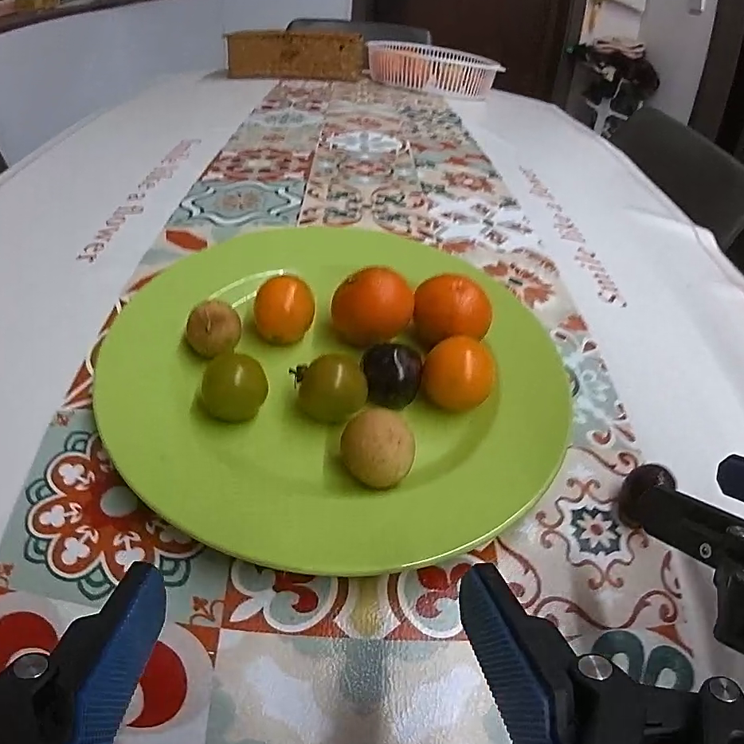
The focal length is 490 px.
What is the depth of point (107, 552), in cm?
17.0
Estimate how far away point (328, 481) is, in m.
0.186
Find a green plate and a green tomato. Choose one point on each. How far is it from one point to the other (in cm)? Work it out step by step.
Green plate: pixel (267, 491), depth ~ 17.6 cm
Green tomato: pixel (236, 387), depth ~ 19.1 cm
Offset across the image ~ 4.2 cm
Depth offset = 19.1 - 17.6 = 1.5 cm
Straight-line distance = sqrt(offset across the image**2 + depth offset**2) = sqrt(4.2**2 + 1.5**2) = 4.5 cm
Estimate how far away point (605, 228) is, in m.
0.372
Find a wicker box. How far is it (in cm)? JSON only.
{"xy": [258, 52], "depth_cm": 68.6}
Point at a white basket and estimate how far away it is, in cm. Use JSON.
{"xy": [421, 67], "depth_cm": 63.8}
